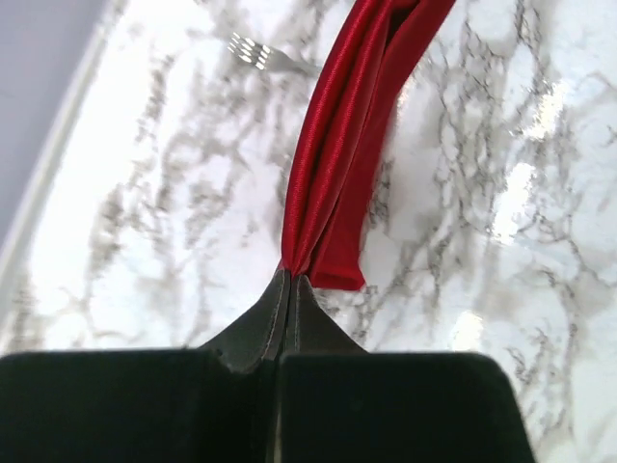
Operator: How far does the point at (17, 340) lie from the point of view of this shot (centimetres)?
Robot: about 40 cm
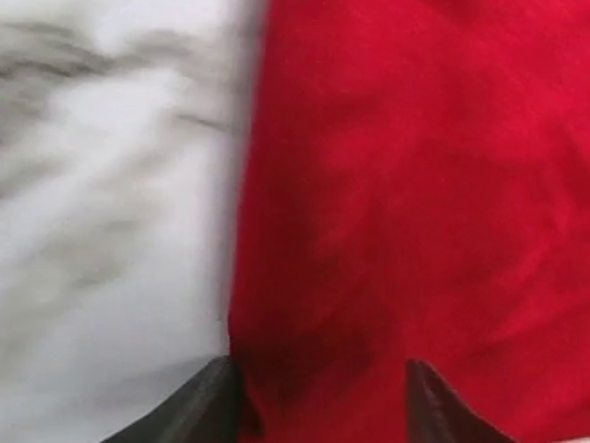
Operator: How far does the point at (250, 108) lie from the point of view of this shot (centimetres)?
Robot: about 13 cm
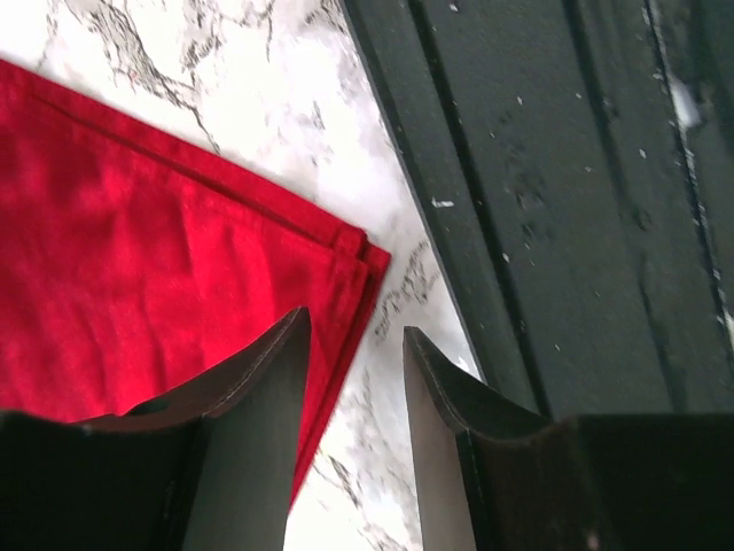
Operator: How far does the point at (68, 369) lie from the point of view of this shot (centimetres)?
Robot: about 20 cm
